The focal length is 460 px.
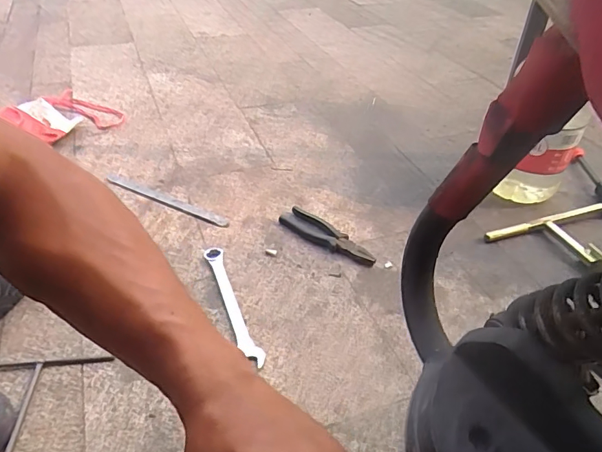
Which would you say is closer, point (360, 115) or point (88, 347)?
point (88, 347)

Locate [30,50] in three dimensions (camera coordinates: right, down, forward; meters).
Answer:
(-0.783, -0.511, 1.392)

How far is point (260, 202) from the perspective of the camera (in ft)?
2.973

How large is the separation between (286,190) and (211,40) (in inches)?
32.74

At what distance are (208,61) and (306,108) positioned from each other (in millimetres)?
387

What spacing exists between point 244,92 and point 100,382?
2.877ft

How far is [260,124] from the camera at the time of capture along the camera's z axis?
114.4 centimetres

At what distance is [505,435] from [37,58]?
150.6 centimetres

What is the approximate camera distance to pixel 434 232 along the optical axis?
276 millimetres

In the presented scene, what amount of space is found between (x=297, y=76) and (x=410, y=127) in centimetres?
39.9

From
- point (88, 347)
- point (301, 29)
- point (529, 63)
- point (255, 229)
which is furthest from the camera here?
point (301, 29)

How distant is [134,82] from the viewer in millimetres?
1276

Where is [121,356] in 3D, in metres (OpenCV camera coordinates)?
(-0.108, 0.079, 0.284)

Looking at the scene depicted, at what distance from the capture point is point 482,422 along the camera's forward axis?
0.763ft

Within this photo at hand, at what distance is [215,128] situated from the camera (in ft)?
3.671

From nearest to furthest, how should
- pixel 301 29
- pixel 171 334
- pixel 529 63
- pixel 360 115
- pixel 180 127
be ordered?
pixel 529 63 → pixel 171 334 → pixel 180 127 → pixel 360 115 → pixel 301 29

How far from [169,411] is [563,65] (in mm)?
549

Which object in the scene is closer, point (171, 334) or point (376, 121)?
point (171, 334)

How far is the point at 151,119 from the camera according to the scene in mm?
1124

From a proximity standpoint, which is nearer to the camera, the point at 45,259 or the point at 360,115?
the point at 45,259

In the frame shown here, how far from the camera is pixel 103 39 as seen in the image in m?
1.521

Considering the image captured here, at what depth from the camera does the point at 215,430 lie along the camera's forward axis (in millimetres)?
237

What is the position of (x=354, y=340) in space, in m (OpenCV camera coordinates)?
(0.078, 0.165, 0.660)
